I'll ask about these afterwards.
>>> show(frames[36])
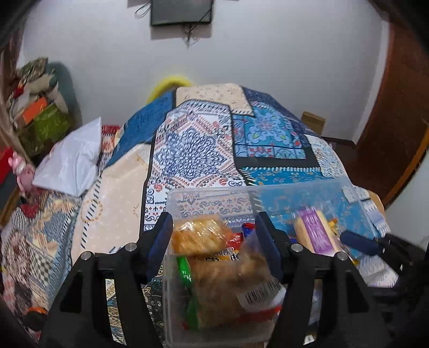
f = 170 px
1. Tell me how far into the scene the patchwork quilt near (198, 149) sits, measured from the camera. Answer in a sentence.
The camera is 13.4 in from the patchwork quilt near (198, 149).
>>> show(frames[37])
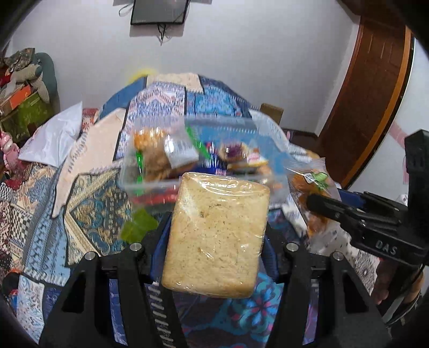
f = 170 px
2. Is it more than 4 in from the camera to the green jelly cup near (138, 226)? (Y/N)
Y
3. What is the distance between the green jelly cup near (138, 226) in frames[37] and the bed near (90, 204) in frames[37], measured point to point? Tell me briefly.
About 4.7 in.
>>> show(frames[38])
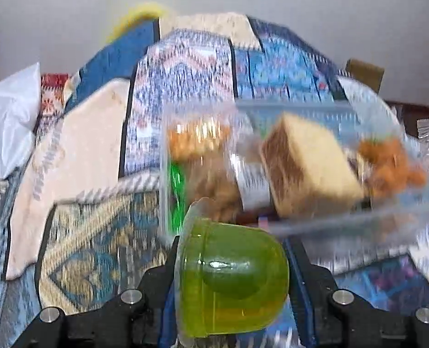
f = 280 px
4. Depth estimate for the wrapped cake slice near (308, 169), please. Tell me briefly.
Depth: 6.8 in.
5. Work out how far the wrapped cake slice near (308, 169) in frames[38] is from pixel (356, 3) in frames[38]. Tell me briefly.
About 59.9 in.
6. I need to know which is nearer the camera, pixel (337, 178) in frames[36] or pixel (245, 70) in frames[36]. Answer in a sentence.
Pixel (337, 178) in frames[36] sits closer.
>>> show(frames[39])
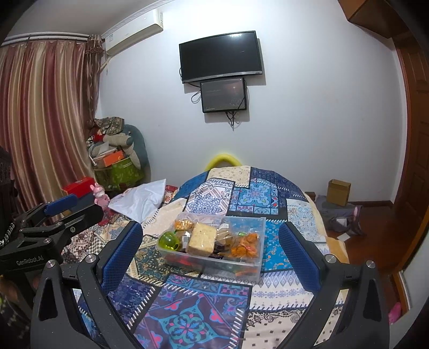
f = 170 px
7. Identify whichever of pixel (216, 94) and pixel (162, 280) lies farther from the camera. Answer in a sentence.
Pixel (216, 94), it's more distant.
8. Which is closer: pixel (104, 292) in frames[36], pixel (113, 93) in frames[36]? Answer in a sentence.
It's pixel (104, 292) in frames[36].
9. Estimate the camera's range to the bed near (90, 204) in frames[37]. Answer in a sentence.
It's 8.2 in away.
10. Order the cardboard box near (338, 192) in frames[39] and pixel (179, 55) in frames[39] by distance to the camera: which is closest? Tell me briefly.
the cardboard box near (338, 192) in frames[39]
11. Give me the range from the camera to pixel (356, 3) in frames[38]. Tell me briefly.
46.2 in.
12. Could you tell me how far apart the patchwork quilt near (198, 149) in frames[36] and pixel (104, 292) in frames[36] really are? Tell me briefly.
Around 12.2 in, point to point.
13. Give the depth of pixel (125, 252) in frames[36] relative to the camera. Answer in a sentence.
Pixel (125, 252) in frames[36] sits about 2.7 in away.
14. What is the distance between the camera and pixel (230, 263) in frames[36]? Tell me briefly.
Estimated at 4.7 in.
